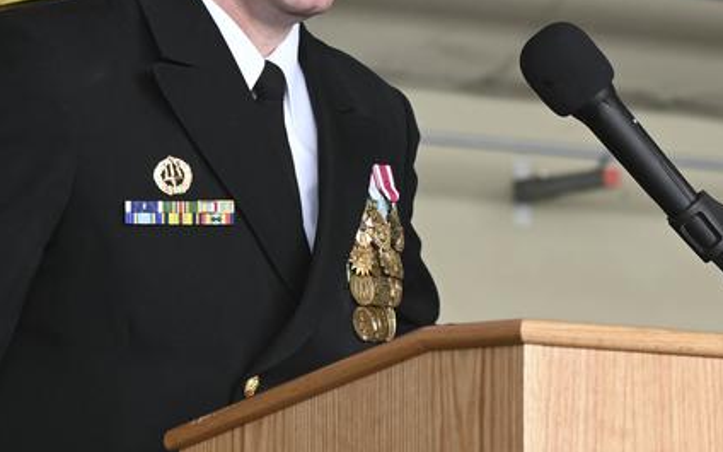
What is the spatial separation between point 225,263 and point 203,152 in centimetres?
11

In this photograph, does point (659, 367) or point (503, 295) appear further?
point (503, 295)

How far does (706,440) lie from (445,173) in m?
8.46

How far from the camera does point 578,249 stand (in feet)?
36.6

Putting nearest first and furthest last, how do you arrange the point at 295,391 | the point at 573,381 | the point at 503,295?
the point at 573,381
the point at 295,391
the point at 503,295

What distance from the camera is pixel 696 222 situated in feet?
9.69

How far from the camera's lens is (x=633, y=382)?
93.6 inches

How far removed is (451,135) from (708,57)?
1.54m

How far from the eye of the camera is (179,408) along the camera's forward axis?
344cm

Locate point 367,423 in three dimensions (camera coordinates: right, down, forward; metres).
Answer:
(0.00, 0.12, 2.63)

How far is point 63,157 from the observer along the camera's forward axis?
3.44 metres

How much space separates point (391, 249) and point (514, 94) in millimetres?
7293

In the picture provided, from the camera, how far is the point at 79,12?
3728 millimetres

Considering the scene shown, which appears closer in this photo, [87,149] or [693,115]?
[87,149]

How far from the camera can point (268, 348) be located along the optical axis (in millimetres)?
3476

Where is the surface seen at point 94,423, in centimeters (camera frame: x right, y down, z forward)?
(-21, 16, 342)

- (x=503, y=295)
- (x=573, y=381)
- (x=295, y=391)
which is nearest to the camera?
(x=573, y=381)

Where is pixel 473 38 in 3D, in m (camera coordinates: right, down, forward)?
(0.29, -0.48, 11.02)

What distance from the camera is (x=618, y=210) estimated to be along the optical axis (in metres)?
11.3

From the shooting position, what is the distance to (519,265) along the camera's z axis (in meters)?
11.0

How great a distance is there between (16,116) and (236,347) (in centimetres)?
26

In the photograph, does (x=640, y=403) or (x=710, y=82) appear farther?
(x=710, y=82)

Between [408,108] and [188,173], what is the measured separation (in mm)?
744
